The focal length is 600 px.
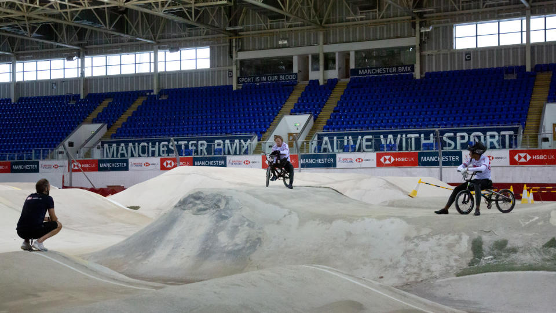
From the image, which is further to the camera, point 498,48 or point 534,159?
point 498,48

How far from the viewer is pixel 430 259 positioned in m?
10.5

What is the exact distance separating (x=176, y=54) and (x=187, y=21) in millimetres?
7715

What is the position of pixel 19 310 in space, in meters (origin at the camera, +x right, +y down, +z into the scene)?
(-3.10, 1.85, 7.17)

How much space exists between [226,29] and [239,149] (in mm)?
15168

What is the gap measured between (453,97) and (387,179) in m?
13.8

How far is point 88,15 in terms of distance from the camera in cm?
4059

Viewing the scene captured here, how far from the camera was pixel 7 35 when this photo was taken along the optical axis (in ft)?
152

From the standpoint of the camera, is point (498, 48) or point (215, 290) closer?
point (215, 290)

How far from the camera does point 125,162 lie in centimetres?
3400

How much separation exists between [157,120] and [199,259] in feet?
105

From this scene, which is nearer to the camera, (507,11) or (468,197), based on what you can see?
(468,197)

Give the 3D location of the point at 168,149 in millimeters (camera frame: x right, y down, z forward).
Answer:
(-6129, -404, 33375)

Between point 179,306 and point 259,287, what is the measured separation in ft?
5.37

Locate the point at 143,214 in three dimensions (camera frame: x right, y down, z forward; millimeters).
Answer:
(-4953, 2150, 22078)

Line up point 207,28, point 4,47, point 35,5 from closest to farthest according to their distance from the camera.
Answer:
point 35,5 → point 207,28 → point 4,47

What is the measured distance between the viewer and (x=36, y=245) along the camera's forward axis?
1035cm

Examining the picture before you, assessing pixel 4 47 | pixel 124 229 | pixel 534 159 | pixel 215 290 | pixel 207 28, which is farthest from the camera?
pixel 4 47

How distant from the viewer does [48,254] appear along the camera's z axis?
33.6 ft

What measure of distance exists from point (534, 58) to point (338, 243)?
30823 mm

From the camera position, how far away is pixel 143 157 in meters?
33.8

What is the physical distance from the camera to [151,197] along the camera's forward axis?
2511 cm

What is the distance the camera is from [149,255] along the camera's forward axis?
42.2 ft
